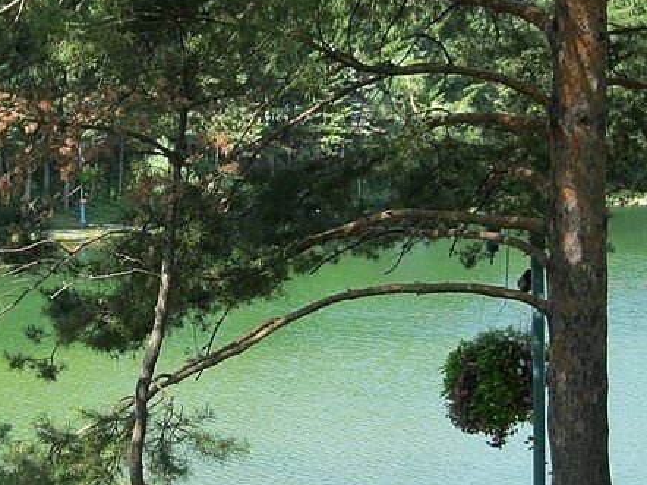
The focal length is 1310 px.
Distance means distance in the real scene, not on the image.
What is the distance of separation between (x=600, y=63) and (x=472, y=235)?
1.31 m

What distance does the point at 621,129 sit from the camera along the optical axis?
991 centimetres

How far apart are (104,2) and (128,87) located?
1.17 m

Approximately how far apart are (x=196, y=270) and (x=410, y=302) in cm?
2555

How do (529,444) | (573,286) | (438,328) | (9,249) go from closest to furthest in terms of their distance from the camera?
1. (573,286)
2. (9,249)
3. (529,444)
4. (438,328)

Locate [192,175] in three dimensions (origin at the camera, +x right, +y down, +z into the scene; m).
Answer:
(-0.94, -0.48, 9.43)

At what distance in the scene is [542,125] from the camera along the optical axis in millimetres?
8312

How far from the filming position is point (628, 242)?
4479cm

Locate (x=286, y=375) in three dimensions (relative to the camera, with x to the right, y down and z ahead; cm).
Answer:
(-73, 263, 2590)

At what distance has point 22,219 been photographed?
992 centimetres

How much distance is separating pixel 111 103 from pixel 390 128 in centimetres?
336

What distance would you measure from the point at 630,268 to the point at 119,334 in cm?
2971

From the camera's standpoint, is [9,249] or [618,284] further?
[618,284]

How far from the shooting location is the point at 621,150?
1003 cm

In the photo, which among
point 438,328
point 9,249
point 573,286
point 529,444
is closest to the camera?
point 573,286

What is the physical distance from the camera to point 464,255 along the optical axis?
38.2 feet

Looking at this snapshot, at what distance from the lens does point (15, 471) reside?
29.1 ft

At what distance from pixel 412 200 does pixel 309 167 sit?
1.02 meters

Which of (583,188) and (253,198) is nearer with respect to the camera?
(583,188)

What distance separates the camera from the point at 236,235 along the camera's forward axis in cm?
923

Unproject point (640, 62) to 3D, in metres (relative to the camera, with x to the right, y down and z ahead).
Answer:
(2.42, -1.37, 10.64)

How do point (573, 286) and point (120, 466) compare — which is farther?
point (120, 466)

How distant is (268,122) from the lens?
10497mm
